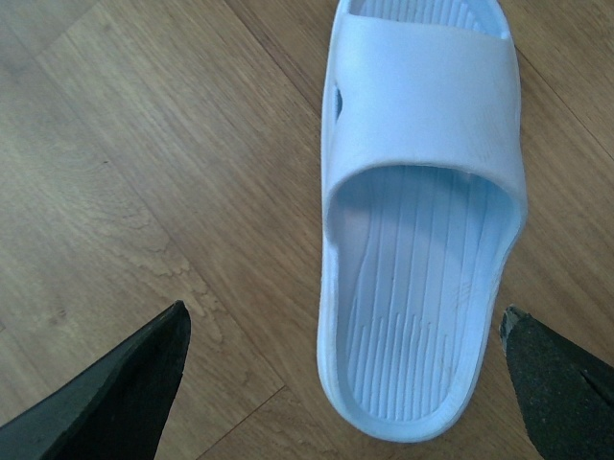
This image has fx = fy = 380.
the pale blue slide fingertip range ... 11.8 centimetres
